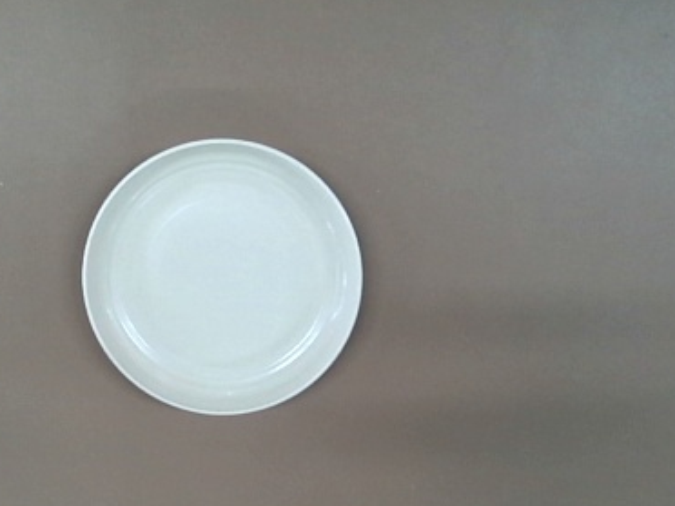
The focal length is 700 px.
From the image, the width of the plate at (224, 267) is estimated at 19.8 centimeters.
The z-distance from the camera to the plate at (224, 267) is 51.6 centimeters.
